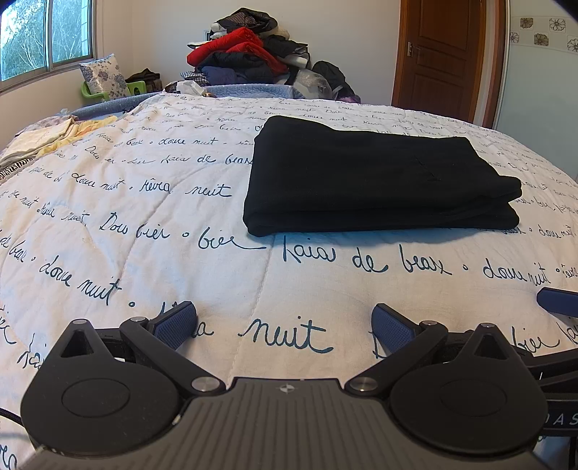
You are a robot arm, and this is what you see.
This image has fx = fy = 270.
> Guess how far the point at (432, 108) is from the lens.
approximately 6.8 ft
> distance from camera to the quilt near (145, 253)?
approximately 0.6 ft
> What's the camera depth reading for the point at (121, 101)?
approximately 3.3 ft
> I'd like the distance from the camera to the point at (306, 81).
approximately 6.0 ft
> How far do you reckon the quilt near (145, 253) is from the point at (454, 107)?
approximately 9.4 ft
> So how far away from us is the point at (204, 84) in this picture?
approximately 5.3 ft
